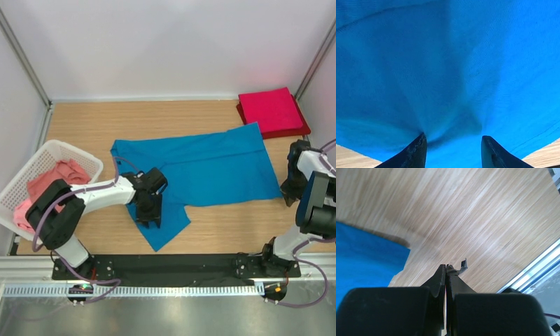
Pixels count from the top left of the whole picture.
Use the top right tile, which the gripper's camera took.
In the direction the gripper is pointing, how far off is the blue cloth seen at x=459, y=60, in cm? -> Roughly 0.8 cm ahead of the tips.
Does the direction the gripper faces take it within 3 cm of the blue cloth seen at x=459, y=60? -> no
